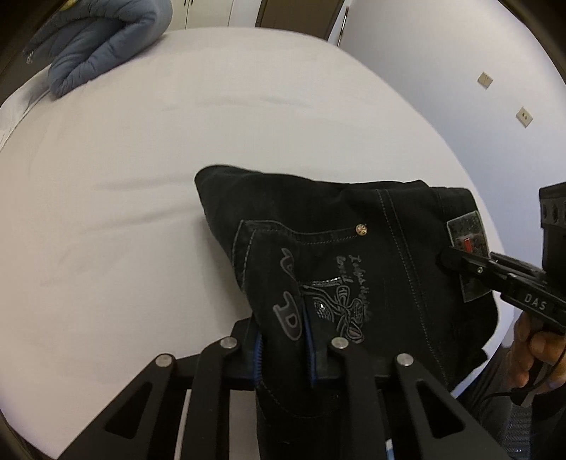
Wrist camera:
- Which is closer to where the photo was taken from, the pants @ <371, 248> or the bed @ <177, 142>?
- The pants.
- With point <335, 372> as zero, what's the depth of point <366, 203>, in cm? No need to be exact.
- Approximately 11 cm.
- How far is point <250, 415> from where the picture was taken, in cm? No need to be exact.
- Approximately 14 cm.
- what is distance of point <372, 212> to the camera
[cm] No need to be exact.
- Approximately 18 cm.
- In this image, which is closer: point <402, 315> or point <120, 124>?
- Point <402, 315>.
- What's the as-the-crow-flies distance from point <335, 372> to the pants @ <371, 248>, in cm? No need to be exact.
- Approximately 12 cm.
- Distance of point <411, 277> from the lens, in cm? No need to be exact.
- Approximately 17 cm.
